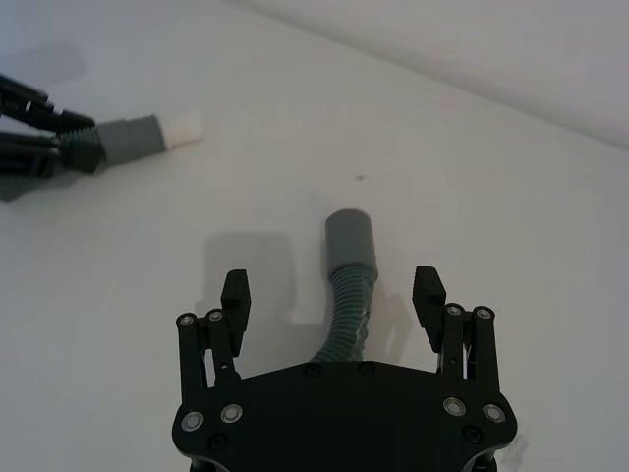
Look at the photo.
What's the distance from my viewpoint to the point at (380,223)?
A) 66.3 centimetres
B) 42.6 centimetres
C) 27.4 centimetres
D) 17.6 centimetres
C
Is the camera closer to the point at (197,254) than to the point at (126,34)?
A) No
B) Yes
B
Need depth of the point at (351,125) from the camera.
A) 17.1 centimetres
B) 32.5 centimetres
B
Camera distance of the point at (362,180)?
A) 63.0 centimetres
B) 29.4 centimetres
B
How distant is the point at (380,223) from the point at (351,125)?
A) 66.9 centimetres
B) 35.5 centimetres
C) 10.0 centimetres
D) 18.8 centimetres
C
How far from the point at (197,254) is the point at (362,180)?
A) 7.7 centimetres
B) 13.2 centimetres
B
